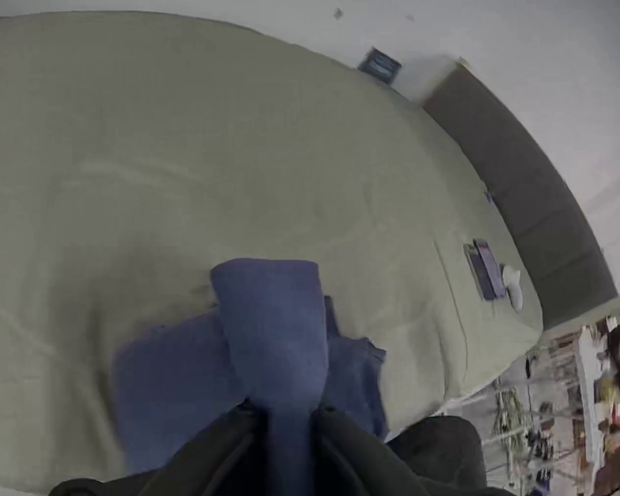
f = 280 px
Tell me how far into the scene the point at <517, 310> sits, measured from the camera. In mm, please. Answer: The depth is 618 mm.
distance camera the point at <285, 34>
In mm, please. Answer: Roughly 876 mm from the viewpoint.
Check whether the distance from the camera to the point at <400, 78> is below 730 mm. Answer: No.
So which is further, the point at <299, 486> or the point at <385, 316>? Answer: The point at <385, 316>, by depth.
